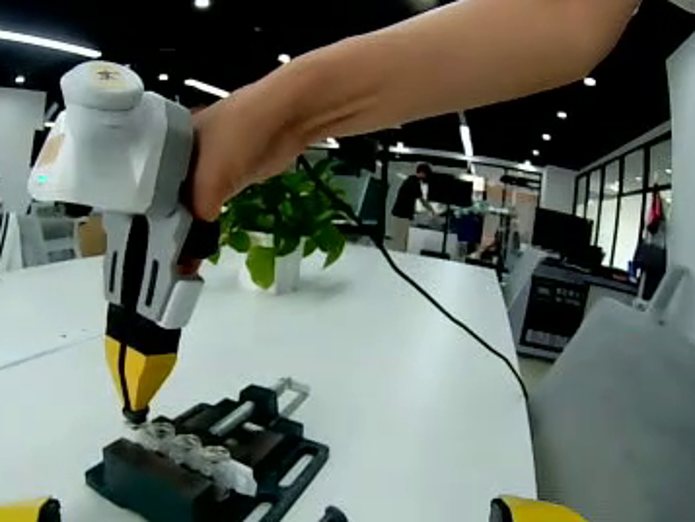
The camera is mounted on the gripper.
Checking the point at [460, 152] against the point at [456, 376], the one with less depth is the point at [456, 376].
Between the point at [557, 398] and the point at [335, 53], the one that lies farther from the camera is the point at [557, 398].
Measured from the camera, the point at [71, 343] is 47 cm away.
